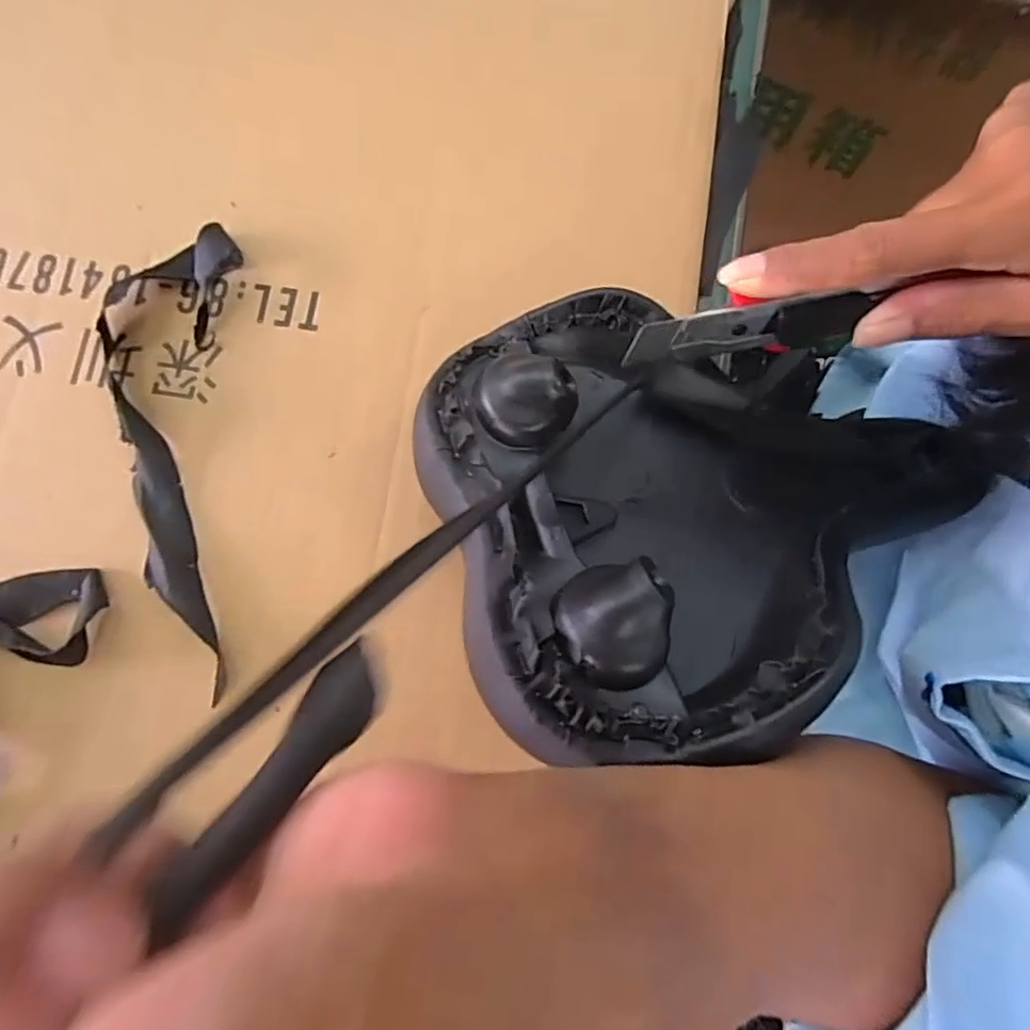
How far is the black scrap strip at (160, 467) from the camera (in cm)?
26.6
